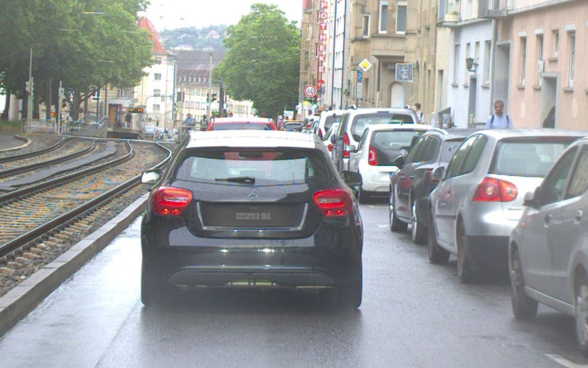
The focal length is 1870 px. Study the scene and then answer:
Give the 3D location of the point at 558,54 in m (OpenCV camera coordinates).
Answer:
(6.19, -2.99, 43.69)

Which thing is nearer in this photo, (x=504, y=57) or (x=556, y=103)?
(x=556, y=103)

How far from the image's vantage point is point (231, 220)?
13.8 m

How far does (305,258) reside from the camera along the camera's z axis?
1405 cm

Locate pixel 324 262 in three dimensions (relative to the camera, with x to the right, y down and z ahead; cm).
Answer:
(23, 59, 1411)

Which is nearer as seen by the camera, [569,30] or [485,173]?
[485,173]

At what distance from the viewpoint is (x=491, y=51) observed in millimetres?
55632

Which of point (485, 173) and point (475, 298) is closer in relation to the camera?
point (475, 298)

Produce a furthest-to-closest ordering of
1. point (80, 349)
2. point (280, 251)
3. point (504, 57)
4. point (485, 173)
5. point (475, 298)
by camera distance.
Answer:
point (504, 57) → point (485, 173) → point (475, 298) → point (280, 251) → point (80, 349)

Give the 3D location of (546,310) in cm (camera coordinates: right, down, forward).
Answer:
(195, 98, 1453)

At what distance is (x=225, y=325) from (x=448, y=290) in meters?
3.50

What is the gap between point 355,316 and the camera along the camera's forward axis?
46.7 feet

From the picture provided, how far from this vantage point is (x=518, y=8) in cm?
4774

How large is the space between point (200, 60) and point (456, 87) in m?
52.6

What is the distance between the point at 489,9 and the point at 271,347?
44.6m

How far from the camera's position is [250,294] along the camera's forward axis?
1419 centimetres

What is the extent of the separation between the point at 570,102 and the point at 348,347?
99.4ft

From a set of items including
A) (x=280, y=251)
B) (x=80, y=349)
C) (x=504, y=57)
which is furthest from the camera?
(x=504, y=57)

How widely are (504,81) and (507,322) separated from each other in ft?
130

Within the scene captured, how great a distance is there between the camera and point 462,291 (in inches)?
667

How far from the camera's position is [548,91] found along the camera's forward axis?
44.1 meters

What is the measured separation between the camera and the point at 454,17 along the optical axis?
6725 cm

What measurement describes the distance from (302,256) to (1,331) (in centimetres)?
291
